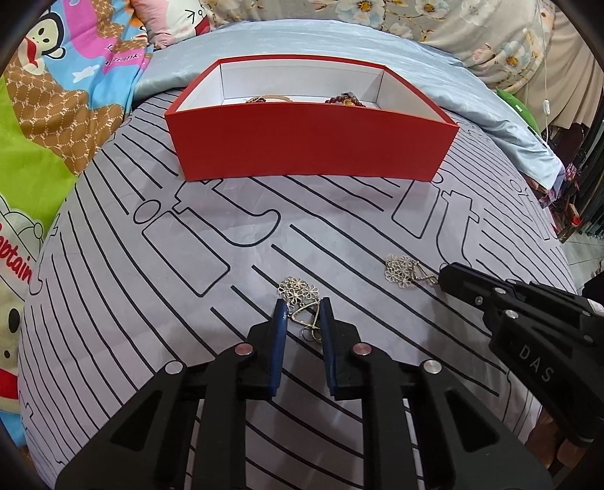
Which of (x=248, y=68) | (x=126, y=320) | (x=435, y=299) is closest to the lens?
(x=126, y=320)

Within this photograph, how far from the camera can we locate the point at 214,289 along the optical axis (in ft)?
0.428

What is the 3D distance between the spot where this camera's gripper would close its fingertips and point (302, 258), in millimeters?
30

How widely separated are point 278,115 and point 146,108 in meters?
0.304

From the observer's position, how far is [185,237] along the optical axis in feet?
0.482

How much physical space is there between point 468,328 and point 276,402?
0.135 m

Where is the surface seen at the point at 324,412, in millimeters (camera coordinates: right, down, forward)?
(12, 89, 100)

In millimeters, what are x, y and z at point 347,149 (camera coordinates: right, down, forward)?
(34, -72, 163)

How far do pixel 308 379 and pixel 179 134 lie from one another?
7.00 inches

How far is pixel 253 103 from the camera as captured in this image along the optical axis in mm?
125

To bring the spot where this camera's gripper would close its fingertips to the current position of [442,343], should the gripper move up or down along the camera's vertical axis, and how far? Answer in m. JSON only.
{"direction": "down", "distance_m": 0.029}

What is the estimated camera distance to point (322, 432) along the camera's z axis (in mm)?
93

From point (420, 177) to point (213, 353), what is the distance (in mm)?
217

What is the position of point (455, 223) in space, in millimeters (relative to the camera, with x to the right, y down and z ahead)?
(134, -19, 171)

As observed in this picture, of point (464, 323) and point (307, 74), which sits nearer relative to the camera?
point (464, 323)

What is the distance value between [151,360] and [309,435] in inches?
3.91

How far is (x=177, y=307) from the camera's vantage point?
0.401 ft

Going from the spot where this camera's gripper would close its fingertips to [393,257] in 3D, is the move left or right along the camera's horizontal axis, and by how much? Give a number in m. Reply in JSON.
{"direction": "right", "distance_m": 0.063}

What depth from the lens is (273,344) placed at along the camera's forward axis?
83 millimetres

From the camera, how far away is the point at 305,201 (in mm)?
170

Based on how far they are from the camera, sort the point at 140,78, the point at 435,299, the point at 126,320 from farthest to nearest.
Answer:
the point at 140,78 → the point at 435,299 → the point at 126,320

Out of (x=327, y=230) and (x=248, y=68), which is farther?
(x=248, y=68)

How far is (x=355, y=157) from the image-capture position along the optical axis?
0.557 ft

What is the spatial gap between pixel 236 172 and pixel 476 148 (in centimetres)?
34.0

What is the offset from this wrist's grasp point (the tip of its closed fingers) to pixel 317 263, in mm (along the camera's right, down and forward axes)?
(10, -23, 14)

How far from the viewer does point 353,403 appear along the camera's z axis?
0.103m

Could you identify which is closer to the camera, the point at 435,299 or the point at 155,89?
the point at 435,299
